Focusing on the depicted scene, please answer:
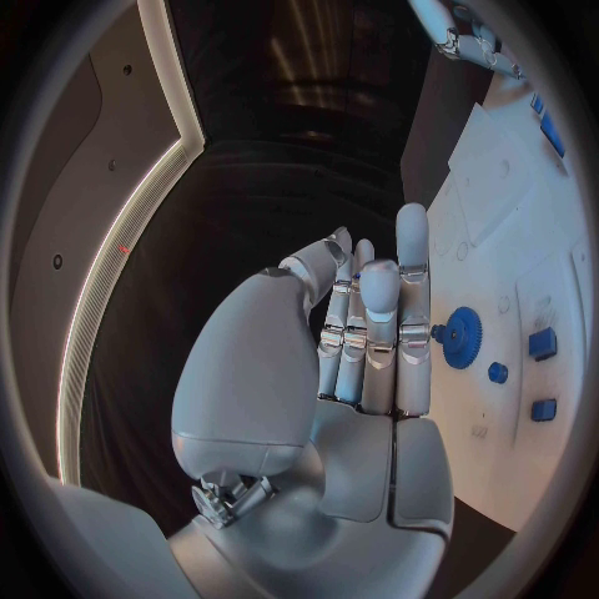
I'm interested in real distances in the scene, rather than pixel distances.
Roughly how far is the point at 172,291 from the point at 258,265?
0.475 metres

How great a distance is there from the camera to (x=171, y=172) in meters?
0.992

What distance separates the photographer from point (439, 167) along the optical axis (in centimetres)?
22.1

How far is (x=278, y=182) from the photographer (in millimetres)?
830

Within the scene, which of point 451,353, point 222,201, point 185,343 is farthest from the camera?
point 222,201

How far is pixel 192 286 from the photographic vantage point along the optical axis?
70.4 centimetres

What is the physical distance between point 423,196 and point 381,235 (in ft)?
1.192

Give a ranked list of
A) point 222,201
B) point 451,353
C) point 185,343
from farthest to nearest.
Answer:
1. point 222,201
2. point 185,343
3. point 451,353

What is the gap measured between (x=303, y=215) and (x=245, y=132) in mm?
824

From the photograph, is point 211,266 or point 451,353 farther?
point 211,266

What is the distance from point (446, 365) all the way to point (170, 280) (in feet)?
3.470

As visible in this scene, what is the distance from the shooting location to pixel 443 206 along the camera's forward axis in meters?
0.231

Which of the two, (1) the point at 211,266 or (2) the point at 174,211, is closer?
(1) the point at 211,266

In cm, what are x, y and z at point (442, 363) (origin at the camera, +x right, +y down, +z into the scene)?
(19.5, 7.1, 18.2)

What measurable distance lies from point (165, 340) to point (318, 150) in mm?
1174

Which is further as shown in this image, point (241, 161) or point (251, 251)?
point (241, 161)

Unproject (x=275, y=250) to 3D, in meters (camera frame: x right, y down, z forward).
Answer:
(-0.113, -0.171, 0.706)

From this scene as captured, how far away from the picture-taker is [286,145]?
92.9 centimetres

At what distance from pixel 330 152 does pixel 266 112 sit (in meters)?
0.484

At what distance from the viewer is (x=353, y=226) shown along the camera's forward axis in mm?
715

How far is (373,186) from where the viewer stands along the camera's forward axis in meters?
0.773

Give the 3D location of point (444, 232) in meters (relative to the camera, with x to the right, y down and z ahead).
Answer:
(0.248, -0.094, 0.225)

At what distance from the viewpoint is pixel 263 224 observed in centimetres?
75.6
